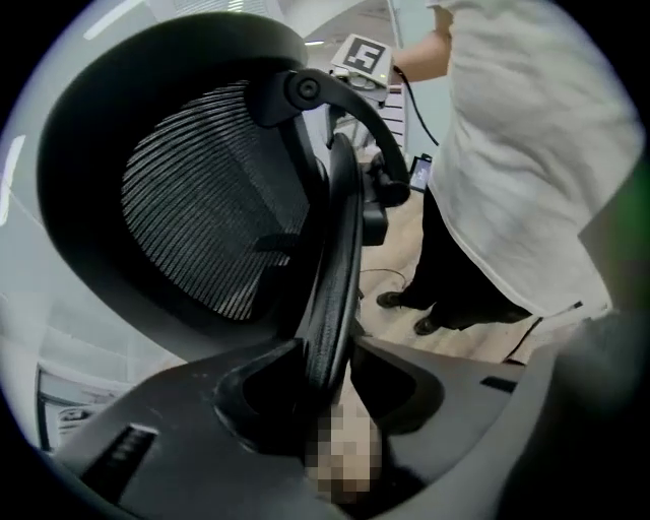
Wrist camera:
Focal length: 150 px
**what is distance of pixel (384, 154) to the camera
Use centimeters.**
24.5cm

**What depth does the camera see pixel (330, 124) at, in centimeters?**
21.7cm

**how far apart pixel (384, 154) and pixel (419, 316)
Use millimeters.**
1142mm

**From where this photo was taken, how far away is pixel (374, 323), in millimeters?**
1065mm

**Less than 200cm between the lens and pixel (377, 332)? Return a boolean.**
True

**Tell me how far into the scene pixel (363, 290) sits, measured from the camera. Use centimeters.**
120.9cm

